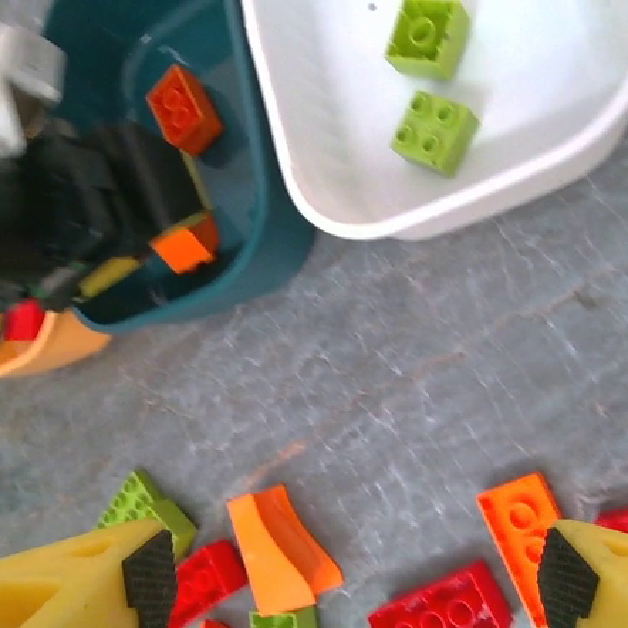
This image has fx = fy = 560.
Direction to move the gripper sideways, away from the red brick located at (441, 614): left.
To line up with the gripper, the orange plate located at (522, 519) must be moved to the left in this image.
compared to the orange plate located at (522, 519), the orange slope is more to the left in this shot.
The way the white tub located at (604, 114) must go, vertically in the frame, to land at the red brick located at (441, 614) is down.
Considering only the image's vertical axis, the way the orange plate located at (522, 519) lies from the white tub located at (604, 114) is down.
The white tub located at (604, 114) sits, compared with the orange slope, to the right in the photo.
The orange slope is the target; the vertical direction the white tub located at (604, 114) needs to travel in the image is down.
